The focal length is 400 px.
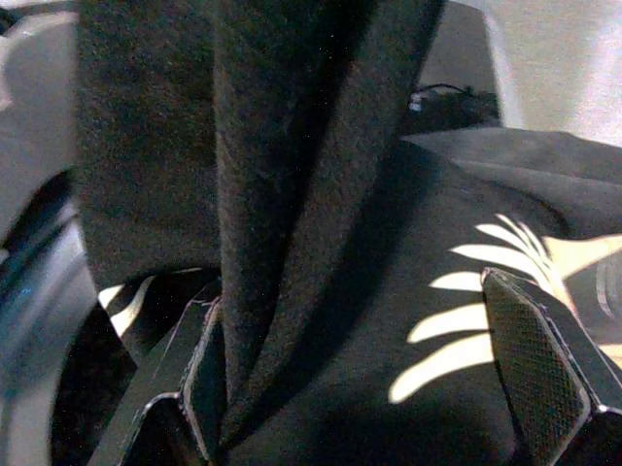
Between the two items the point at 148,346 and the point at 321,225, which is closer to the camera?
the point at 321,225

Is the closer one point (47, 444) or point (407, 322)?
point (407, 322)

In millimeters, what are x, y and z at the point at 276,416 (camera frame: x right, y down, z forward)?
(-8, 40, 84)

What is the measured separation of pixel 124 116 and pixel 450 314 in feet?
0.299

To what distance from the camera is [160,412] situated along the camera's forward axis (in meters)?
0.066

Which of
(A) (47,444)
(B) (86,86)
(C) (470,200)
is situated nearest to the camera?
(B) (86,86)

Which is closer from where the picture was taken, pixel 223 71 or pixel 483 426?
pixel 223 71

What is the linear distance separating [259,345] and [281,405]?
1.8cm

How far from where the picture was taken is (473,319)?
10.3 centimetres

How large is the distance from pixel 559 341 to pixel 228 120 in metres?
0.074

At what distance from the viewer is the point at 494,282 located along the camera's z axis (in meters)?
0.101

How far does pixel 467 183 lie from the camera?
13.2 centimetres

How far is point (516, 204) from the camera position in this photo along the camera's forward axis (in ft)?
0.459

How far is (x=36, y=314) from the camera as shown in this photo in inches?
12.41

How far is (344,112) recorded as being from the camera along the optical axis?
2.51 inches

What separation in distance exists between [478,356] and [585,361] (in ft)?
0.091

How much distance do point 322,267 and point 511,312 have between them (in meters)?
0.054

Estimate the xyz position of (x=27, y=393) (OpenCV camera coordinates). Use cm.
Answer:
(-22.8, 12.9, 31.3)

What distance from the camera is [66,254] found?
329mm

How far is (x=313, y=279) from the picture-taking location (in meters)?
0.067

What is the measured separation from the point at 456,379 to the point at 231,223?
0.217 ft

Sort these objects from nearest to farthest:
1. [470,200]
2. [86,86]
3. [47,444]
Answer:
[86,86] < [470,200] < [47,444]

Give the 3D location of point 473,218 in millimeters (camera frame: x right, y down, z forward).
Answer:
(49, -4, 121)
